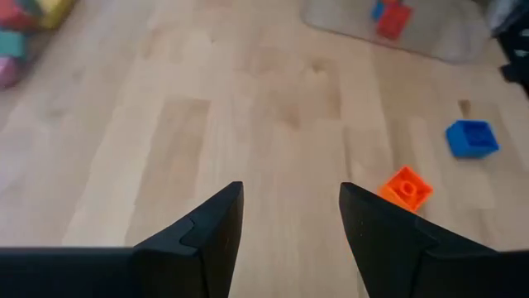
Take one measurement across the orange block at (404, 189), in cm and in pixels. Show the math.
Physical size ≈ 3.3 cm
Edges: (390, 178), (422, 204)
Size in the image = √((422 − 390)² + (204 − 178)²) = 41 px
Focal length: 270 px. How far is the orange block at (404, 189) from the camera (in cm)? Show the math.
Depth = focal length × physical size ÷ size in the image = 270 × 3.3 ÷ 41 = 21.7 cm
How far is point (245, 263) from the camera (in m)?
0.211
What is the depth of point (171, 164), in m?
0.245
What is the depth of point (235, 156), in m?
0.255
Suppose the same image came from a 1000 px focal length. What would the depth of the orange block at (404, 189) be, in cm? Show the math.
Depth = focal length × physical size ÷ size in the image = 1000 × 3.3 ÷ 41 = 80.5 cm
